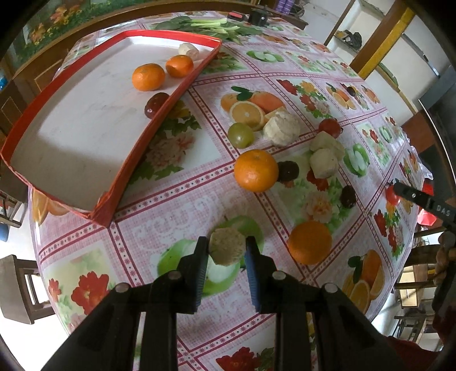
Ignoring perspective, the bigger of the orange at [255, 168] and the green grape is the orange.
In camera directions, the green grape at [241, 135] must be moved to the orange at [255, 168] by 1 cm right, 3 cm down and 2 cm back.
